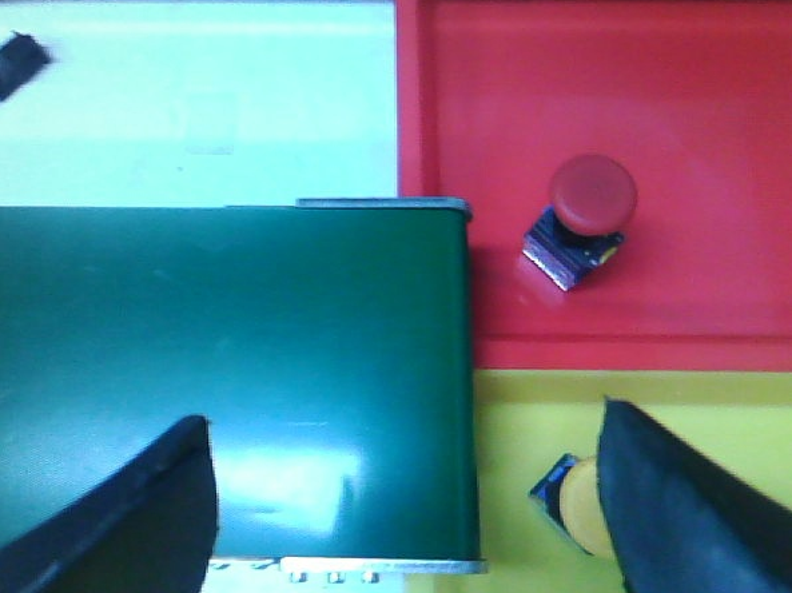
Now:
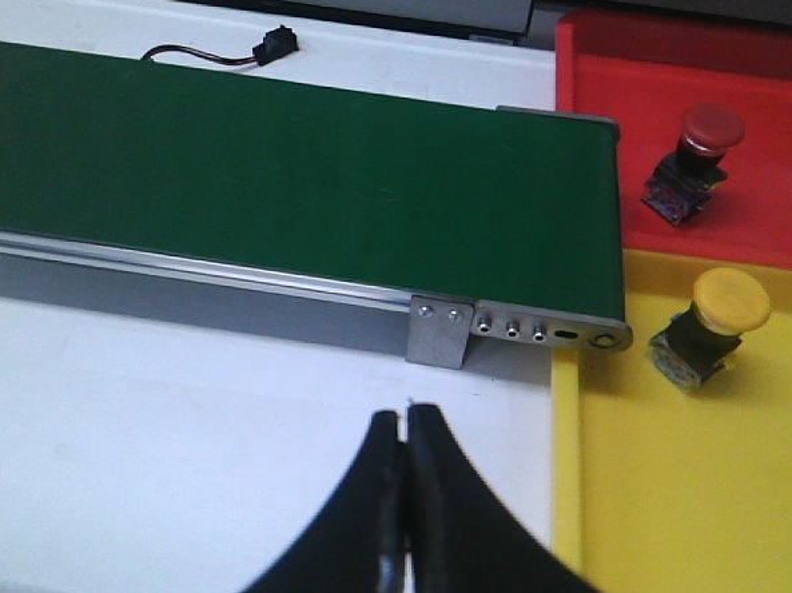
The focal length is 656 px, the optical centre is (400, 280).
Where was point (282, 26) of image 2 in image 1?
[17, 32]
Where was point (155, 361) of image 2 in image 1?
out of view
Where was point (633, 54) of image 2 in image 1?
out of view
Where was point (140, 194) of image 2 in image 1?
out of view
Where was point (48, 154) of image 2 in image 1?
out of view
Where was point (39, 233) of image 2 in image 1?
out of view
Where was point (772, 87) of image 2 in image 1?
[697, 21]
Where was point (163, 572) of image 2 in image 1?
out of view
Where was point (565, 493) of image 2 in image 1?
out of view
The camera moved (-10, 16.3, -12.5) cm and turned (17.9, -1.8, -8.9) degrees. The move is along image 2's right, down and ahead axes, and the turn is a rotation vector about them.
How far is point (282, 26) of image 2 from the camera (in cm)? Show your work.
Match in image 1: (17, 32)
Lens distortion: small
Corrected for the turn = (17, 32) rotated by (-17.9, 1.8, 8.9) degrees = (95, 201)
Disparity in x = 95 - 282 = -187 px
Pixels from centre = 95 - 400 = -305 px
Depth = (focal length * move right - pixels from centre * move ahead) / disparity = (656 * (-10) - (-305) * (-12.5)) / (-187) = (-6560 - 3812.5) / (-187) = -10372.5 / (-187) = 55.5 cm
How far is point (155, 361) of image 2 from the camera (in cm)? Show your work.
Match in image 1: out of view, so can't triangulate
Estimated depth ~ 38.8 cm
